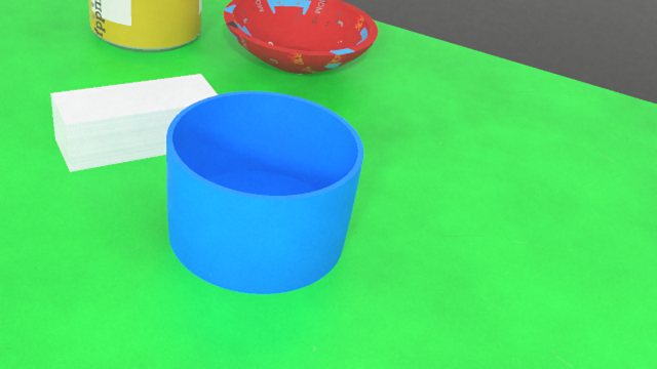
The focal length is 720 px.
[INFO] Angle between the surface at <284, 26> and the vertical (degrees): 52 degrees
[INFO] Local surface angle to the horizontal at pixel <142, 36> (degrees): 90 degrees
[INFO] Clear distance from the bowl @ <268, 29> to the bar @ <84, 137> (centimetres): 5 centimeters
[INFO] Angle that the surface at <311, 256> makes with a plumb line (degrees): 2 degrees
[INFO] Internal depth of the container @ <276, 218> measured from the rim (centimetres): 4 centimeters
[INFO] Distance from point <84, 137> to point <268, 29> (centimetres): 17 centimeters
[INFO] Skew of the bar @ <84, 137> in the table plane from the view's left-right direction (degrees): 30 degrees
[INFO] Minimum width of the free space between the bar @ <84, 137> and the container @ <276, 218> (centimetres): 3 centimeters
